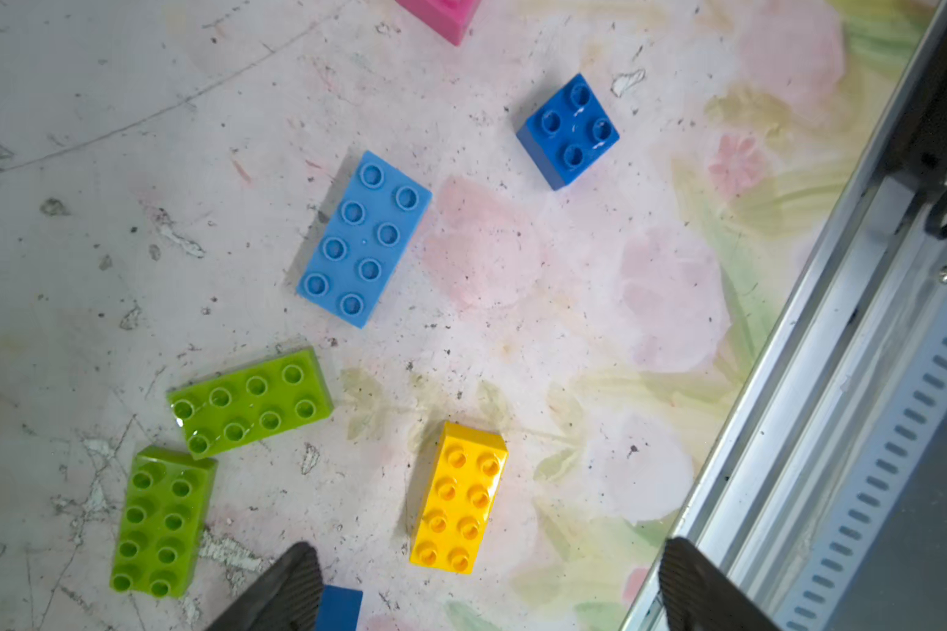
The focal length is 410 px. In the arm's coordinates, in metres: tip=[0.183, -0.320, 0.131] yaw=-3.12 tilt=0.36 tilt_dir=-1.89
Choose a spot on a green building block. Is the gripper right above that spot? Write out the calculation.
Green building block: at (170, 485)
Going straight down, the gripper lands at: (461, 406)
Gap right in the picture ≈ -0.132 m
Gap up in the picture ≈ -0.026 m
Picture right, in the arm's axes = (cos(yaw), sin(yaw)) = (cos(-3.12), sin(-3.12)) = (-1.000, -0.022)
Picture up, in the arm's axes = (-sin(yaw), cos(yaw)) = (0.022, -1.000)
Move = gap right × picture right + gap up × picture up = -0.132 × (-1.000, -0.022) + (-0.026) × (0.022, -1.000) = (0.131, 0.029) m
New position = tip + move = (0.183, -0.320) + (0.131, 0.029) = (0.314, -0.291) m
Distance to move = √(0.131² + 0.029²) = 0.134 m
Lined up (within 0.02 m)? 0.134 ≥ 0.02, so no
